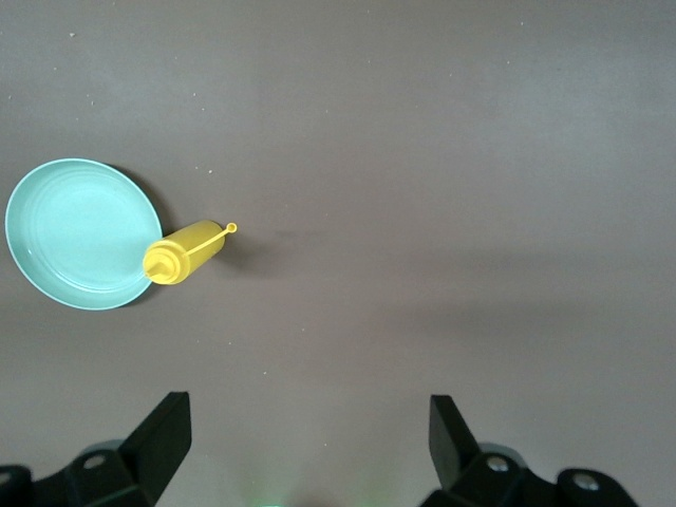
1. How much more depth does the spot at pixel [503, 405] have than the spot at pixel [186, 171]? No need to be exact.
~9cm.
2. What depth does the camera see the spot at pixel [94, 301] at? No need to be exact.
~55cm.
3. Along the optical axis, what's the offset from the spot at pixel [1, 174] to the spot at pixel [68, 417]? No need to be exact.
~8cm.
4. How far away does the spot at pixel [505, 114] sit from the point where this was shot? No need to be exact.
~52cm.
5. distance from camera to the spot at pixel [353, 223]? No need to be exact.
~55cm.
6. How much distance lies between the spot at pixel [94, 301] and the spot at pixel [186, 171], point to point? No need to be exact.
~22cm.
